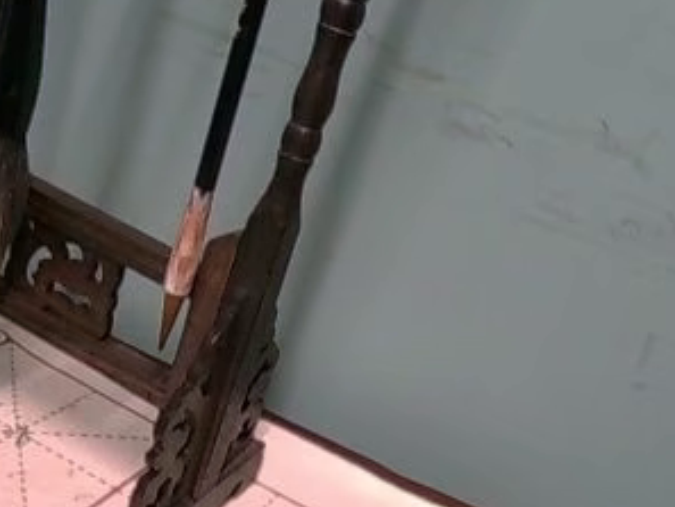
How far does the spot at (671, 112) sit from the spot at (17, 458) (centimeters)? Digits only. 29.4
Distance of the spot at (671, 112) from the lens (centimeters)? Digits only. 35.9
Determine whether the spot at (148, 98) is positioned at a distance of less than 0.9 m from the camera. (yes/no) Yes
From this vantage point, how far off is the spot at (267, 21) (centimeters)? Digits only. 41.2
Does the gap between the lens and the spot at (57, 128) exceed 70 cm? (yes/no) No
